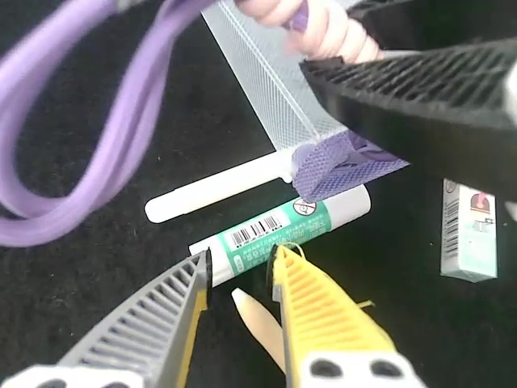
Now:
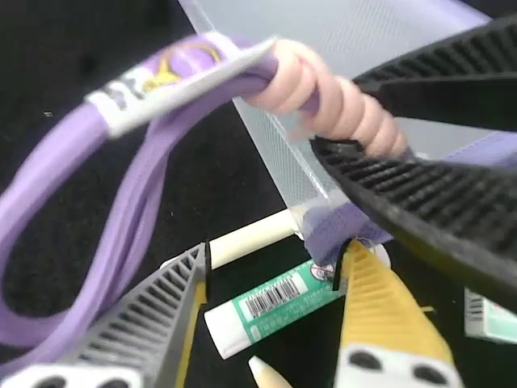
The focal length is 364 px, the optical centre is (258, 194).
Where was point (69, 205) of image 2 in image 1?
[56, 148]
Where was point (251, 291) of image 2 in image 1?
[236, 226]
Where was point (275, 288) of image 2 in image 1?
[258, 221]
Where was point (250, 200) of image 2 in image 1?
[237, 146]
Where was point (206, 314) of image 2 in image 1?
[191, 249]
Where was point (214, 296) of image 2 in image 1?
[200, 234]
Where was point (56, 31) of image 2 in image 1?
out of view
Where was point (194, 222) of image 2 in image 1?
[181, 166]
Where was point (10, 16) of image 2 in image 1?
out of view
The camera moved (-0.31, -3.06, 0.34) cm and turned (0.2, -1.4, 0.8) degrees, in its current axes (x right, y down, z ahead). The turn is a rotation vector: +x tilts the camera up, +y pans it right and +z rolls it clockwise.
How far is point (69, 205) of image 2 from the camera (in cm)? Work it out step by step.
In image 1: (56, 148)
Lens distortion: small
Corrected for the turn = (56, 148) rotated by (-0.2, 1.4, -0.8) degrees = (67, 153)
Disparity in y = 153 − 205 = -52 px
Pixels from centre = 153 − 194 = -41 px
Depth = (focal length × move down − pixels from centre × move ahead) ÷ disparity = (364 × (-3.06) − (-41) × 0.34) ÷ (-52) = (-1113.84 − (-13.94)) ÷ (-52) = -1099.9 ÷ (-52) = 21.2 cm
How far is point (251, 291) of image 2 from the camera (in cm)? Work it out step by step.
In image 1: (236, 226)
Lens distortion: small
Corrected for the turn = (236, 226) rotated by (-0.2, 1.4, -0.8) degrees = (245, 227)
Disparity in y = 227 − 291 = -64 px
Pixels from centre = 227 − 194 = 33 px
Depth = (focal length × move down − pixels from centre × move ahead) ÷ disparity = (364 × (-3.06) − 33 × 0.34) ÷ (-64) = (-1113.84 − 11.22) ÷ (-64) = -1125.06 ÷ (-64) = 17.6 cm
